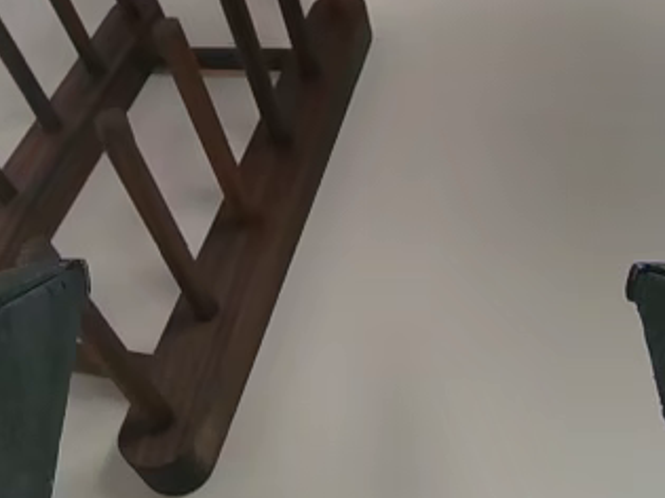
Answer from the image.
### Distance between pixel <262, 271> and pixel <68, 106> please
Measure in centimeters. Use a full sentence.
Pixel <262, 271> and pixel <68, 106> are 13 cm apart.

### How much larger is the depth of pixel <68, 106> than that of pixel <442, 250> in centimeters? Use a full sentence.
How much farther pixel <68, 106> is than pixel <442, 250> from the camera: 6 cm.

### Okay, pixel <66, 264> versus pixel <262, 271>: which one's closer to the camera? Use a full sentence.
Comparing pixel <66, 264> and pixel <262, 271>, the smaller distance from the camera belongs to pixel <66, 264>.

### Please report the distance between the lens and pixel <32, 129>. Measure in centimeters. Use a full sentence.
Looking through the camera, pixel <32, 129> is about 32 cm away.

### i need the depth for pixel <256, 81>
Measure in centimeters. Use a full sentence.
Along the camera's viewing axis, pixel <256, 81> is 27 cm out.

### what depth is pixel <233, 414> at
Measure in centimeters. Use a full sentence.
In this image, the depth of pixel <233, 414> is roughly 23 cm.

